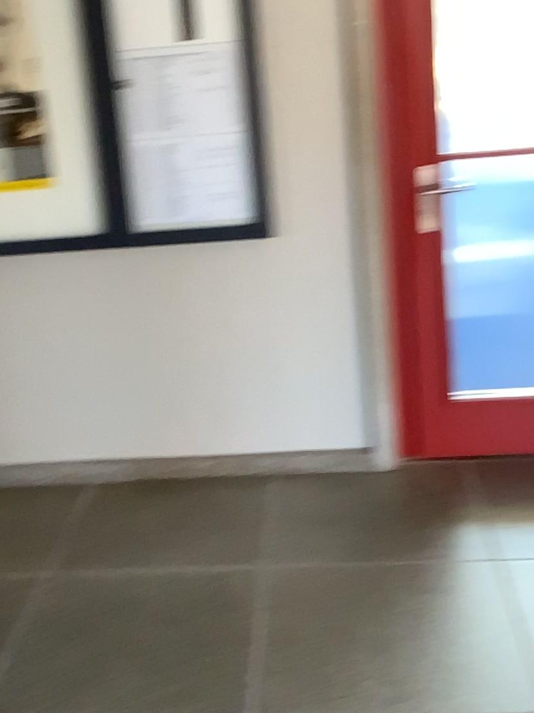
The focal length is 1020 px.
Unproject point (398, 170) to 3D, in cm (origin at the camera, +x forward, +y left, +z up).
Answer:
(346, -45, 63)

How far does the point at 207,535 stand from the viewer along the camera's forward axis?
3.36 m

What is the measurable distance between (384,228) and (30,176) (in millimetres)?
1253

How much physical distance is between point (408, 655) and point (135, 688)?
2.26ft

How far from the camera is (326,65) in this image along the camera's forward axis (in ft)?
11.0

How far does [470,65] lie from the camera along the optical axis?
3.36 m

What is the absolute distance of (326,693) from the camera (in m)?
2.56

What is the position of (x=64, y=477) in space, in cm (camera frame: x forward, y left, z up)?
(385, 76, -45)

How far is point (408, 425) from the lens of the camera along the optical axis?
12.3 feet

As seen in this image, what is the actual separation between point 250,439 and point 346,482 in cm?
39

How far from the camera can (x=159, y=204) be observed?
354 centimetres

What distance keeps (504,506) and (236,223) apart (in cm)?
129

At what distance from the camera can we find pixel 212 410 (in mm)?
3770

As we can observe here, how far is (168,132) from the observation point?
11.3ft

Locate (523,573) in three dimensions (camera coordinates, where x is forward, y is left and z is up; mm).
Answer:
(3008, -726, -610)

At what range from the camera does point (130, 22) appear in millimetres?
3335
